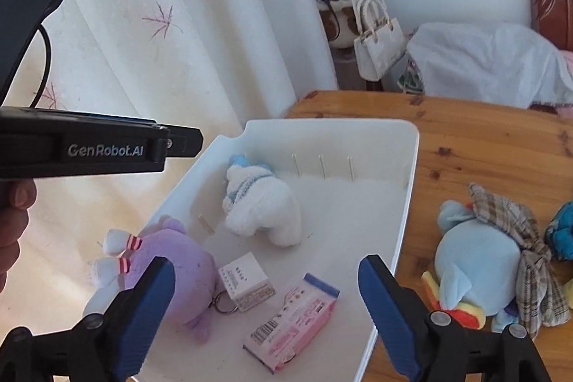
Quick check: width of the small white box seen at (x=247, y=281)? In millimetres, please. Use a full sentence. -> The width across the small white box seen at (x=247, y=281) works out to 40 millimetres.
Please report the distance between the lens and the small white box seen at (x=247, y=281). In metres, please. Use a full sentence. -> In camera coordinates, the small white box seen at (x=247, y=281) has a depth of 0.258 metres.
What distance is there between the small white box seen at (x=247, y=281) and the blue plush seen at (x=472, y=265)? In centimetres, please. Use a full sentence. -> A string stretched from the small white box seen at (x=247, y=281) to the blue plush seen at (x=472, y=265) would measure 19.3 centimetres.
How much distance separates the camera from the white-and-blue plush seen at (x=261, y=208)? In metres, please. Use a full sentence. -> The camera is separated from the white-and-blue plush seen at (x=261, y=208) by 0.278 metres.
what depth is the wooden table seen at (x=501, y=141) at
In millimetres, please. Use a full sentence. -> The estimated depth of the wooden table seen at (x=501, y=141) from the camera is 309 millimetres.
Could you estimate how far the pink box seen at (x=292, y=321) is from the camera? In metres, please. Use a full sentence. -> The pink box seen at (x=292, y=321) sits 0.229 metres from the camera.
